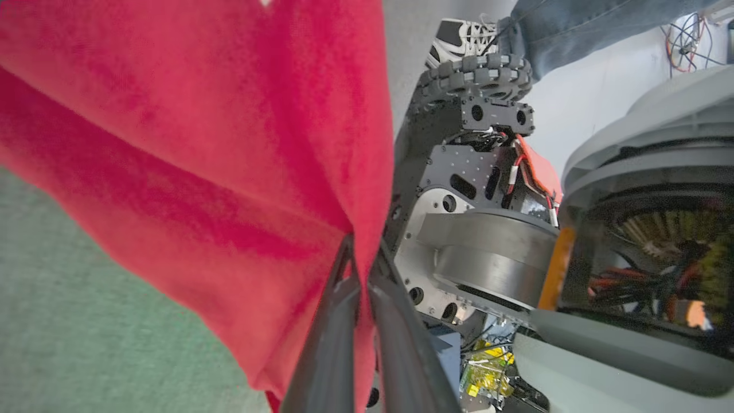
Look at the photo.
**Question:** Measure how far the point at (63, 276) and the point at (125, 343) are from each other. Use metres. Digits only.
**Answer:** 0.030

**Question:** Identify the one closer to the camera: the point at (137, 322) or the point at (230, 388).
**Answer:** point at (137, 322)

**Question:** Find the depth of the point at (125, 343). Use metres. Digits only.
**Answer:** 0.092

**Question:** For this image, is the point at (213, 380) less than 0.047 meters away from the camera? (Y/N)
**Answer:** N

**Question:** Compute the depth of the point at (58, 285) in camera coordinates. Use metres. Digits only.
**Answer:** 0.079

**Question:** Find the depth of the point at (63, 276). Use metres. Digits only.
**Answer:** 0.080

